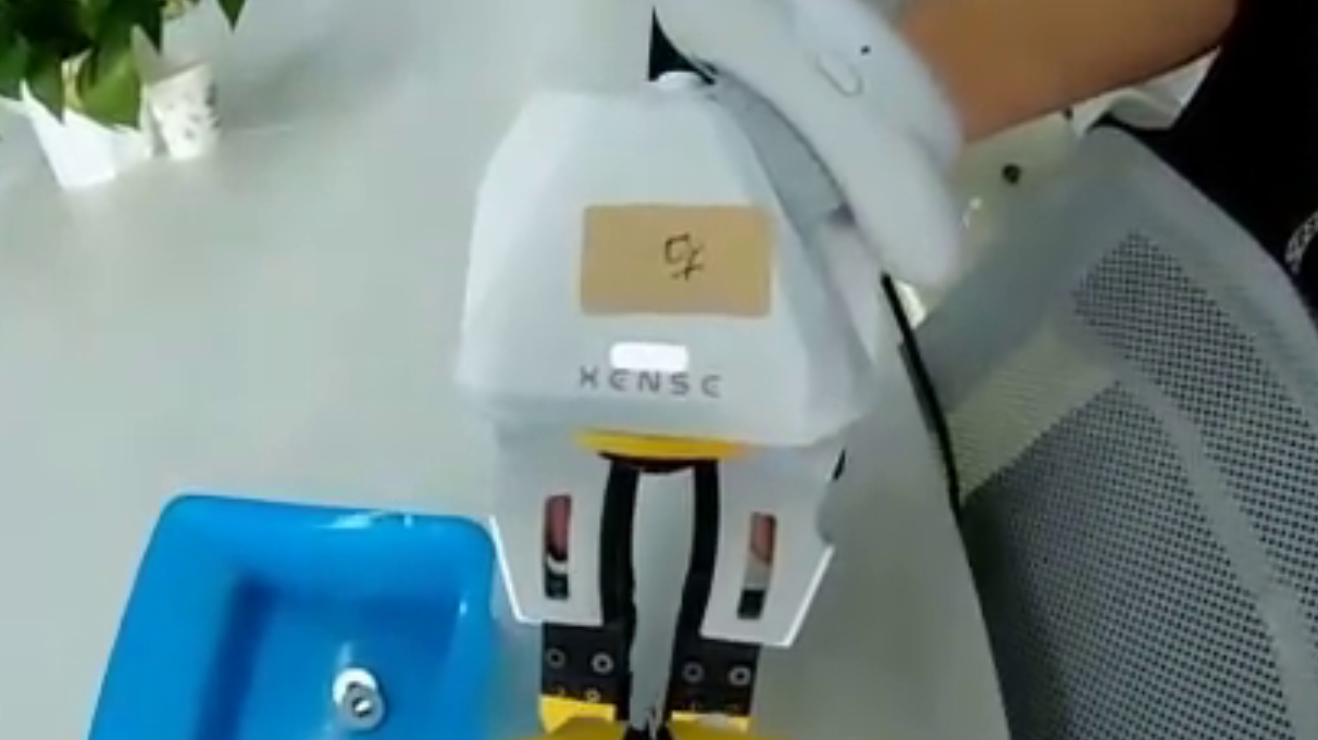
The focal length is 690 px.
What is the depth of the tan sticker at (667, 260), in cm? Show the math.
Actual span ~ 2.5 cm
Edge pixels: (582, 260), (771, 260)
Span in pixels = 771 - 582 = 189 px
Distance from the camera = focal length * actual span / span in pixels = 690 * 2.5 / 189 = 9.1 cm
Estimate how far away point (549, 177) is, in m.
0.096
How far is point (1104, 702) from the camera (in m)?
0.212
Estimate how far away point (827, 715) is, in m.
0.218
